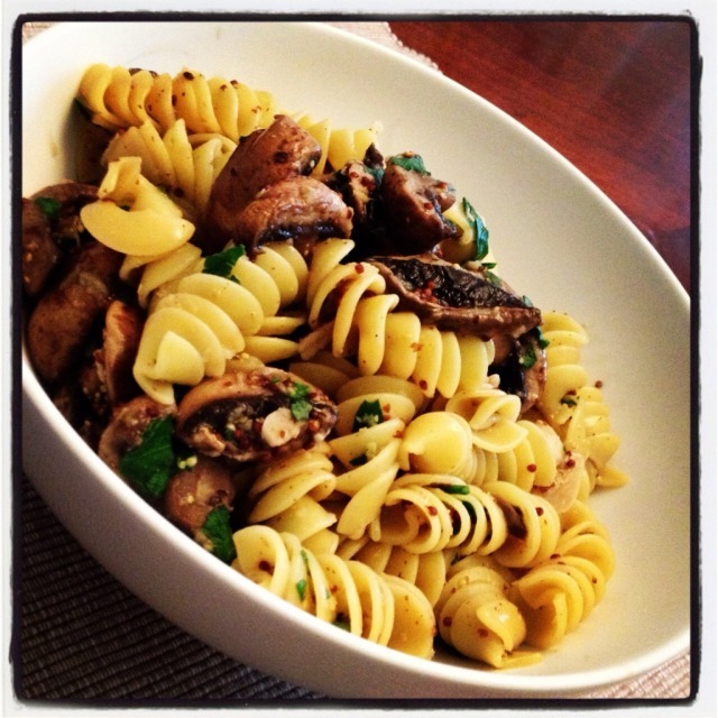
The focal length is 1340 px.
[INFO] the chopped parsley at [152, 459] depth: 0.272 m
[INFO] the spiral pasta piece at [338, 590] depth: 0.276 m
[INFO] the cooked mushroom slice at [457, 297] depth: 0.312 m
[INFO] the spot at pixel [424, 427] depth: 0.299 m
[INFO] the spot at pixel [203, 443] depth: 0.272 m
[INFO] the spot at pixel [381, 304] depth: 0.298 m
